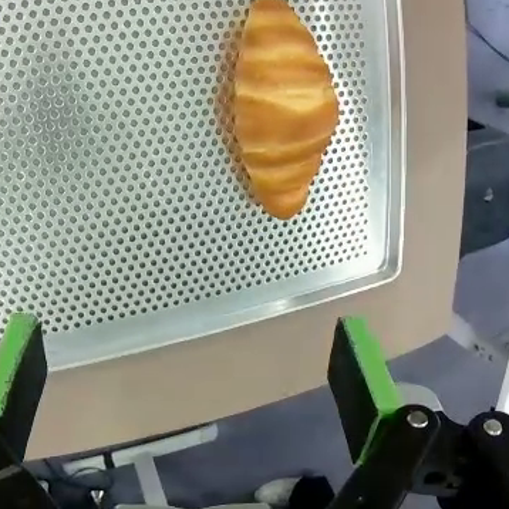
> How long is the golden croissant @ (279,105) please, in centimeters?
14.1 cm
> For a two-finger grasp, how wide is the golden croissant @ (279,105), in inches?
2.6 in
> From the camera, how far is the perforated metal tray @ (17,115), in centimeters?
30.5 cm
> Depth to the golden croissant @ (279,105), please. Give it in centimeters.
30.0 cm
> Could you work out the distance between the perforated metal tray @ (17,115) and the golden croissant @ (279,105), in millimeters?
159 mm
